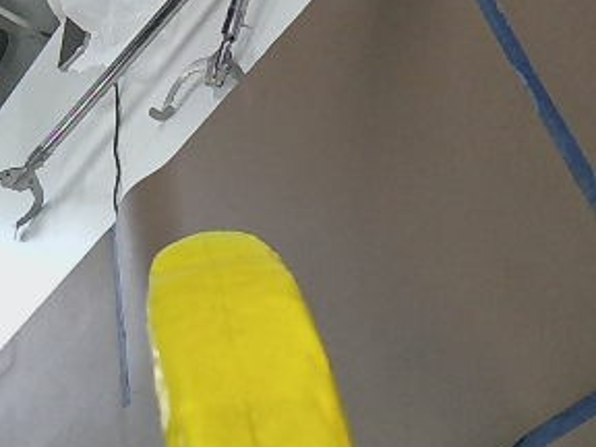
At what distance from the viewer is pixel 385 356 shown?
53.5 centimetres

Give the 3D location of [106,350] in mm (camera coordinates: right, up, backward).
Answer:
(-159, -106, -785)

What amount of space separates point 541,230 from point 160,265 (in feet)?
1.197

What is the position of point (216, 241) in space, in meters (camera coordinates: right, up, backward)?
(-0.013, -0.003, -0.148)

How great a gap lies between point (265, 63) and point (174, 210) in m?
0.141

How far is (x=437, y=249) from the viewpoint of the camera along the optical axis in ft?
1.748

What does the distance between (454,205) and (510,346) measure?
0.095 m

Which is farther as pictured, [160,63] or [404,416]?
[160,63]

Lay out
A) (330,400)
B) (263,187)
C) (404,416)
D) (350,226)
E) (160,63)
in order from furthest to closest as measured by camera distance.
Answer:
(160,63) → (263,187) → (350,226) → (404,416) → (330,400)

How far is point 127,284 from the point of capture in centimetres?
79.9

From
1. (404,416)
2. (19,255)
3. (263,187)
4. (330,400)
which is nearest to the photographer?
(330,400)

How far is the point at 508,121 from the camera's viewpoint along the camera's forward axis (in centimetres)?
52.5

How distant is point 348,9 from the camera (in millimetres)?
679

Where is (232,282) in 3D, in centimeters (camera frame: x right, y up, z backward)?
(-1.0, -0.9, -14.0)

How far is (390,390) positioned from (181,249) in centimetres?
39.2

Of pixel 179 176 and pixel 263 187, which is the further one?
pixel 179 176

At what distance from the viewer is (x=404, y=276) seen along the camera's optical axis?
0.546m

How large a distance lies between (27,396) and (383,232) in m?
0.453

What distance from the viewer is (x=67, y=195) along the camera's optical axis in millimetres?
1218

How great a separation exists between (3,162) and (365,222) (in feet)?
3.275

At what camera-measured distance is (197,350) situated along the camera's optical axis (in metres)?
0.132

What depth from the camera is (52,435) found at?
2.659 feet

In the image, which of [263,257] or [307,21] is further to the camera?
[307,21]
